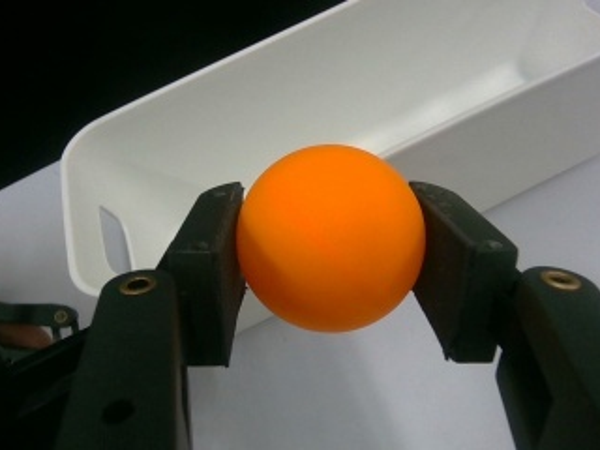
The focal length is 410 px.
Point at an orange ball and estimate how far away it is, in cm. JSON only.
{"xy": [330, 235], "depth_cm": 7.6}
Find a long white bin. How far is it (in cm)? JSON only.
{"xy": [484, 89], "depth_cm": 27.2}
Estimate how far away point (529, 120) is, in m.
0.17
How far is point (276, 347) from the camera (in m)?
0.22
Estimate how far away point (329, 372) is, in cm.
20.6
